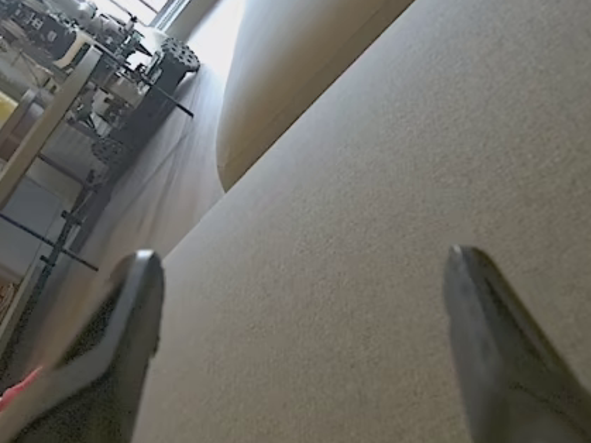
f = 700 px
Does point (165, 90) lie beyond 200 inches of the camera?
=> Nope.
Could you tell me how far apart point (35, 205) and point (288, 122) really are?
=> 106.6 inches.
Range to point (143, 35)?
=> 132.9 inches.
